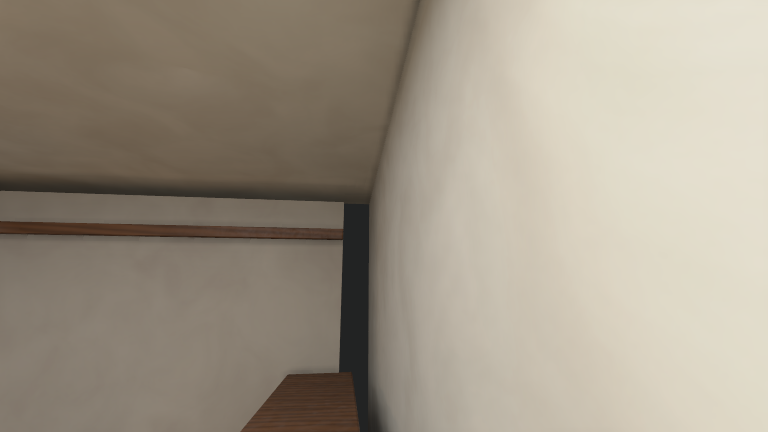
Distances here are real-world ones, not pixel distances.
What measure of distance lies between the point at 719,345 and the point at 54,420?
8.373 feet

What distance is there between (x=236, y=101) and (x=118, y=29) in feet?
1.27

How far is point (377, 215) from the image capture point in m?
1.79

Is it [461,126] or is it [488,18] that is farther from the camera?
[461,126]

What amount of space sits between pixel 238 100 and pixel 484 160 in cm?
115.0

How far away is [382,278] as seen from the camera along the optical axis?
147.4 cm

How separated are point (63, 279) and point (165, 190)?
738 mm

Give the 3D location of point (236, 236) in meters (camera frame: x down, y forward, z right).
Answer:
(0.129, 1.914, -0.929)

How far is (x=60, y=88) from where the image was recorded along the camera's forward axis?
1145 millimetres

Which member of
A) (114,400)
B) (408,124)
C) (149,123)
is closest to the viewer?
(408,124)

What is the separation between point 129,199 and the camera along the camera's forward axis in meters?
1.93

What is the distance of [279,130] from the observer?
4.689ft

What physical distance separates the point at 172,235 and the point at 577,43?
2.19 metres

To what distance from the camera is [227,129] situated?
1.42 m

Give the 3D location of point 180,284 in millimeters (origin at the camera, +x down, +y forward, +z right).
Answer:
(413, 1831, -1226)

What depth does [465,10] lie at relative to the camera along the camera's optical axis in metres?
0.50

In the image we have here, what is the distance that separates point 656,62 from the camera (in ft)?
0.60

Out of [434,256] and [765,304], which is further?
[434,256]

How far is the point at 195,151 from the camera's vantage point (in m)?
1.61

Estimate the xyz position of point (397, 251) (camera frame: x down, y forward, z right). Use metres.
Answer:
(0.125, 1.074, 0.048)

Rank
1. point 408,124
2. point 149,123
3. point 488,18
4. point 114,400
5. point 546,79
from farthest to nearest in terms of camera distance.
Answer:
point 114,400 > point 149,123 > point 408,124 > point 488,18 > point 546,79

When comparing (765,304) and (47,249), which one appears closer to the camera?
(765,304)

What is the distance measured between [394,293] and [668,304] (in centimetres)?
97.5
